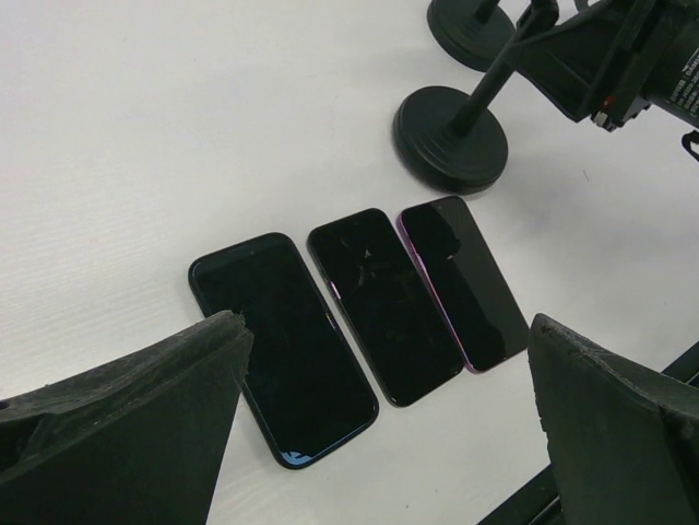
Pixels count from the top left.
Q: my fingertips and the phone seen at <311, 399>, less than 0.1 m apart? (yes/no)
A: No.
